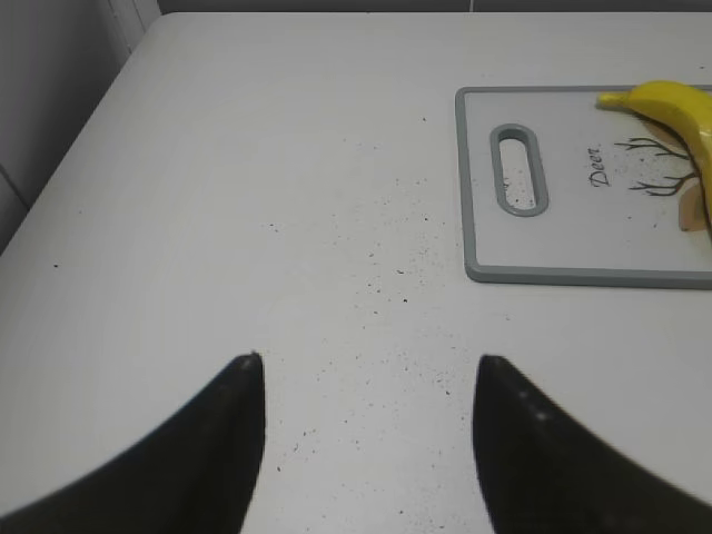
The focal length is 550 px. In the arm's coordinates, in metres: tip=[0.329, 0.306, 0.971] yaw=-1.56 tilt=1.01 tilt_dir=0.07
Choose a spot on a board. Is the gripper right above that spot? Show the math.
Board: at (579, 238)
Going straight down, the gripper lands: below the picture
Error right in the picture ≈ 0.142 m
Error up in the picture ≈ 0.205 m
Picture right, in the arm's axes = (cos(yaw), sin(yaw)) = (cos(-1.56), sin(-1.56)) = (0.011, -1.000)
Picture up, in the arm's axes = (-sin(yaw), cos(yaw)) = (1.000, 0.011)
Move = error right × picture right + error up × picture up = 0.142 × (0.011, -1.000) + 0.205 × (1.000, 0.011) = (0.207, -0.140) m
Goal = tip + move = (0.329, 0.306) + (0.207, -0.140) = (0.536, 0.166) m
Distance to move = √(0.207² + (-0.140)²) = 0.250 m
Lined up (within 0.02 m)? 0.250 ≥ 0.02, so no
